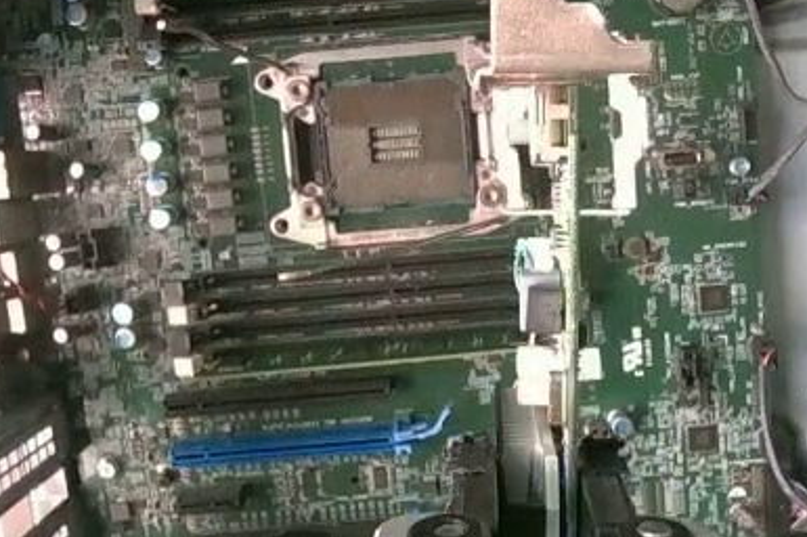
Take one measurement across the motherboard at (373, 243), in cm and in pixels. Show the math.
Physical size ≈ 28.8 cm
Edge pixels: (17, 270), (753, 215)
Size in the image = sqrt((753 - 17)^2 + (270 - 215)^2) = 738 px
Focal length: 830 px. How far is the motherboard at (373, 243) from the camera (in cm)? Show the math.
Distance from the camera = focal length * physical size / size in the image = 830 * 28.8 / 738 = 32.4 cm
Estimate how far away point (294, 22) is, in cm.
31.5
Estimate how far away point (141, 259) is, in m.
0.325
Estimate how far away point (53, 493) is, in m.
0.317
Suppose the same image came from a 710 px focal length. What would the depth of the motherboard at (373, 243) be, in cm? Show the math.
Distance from the camera = focal length * physical size / size in the image = 710 * 28.8 / 738 = 27.7 cm
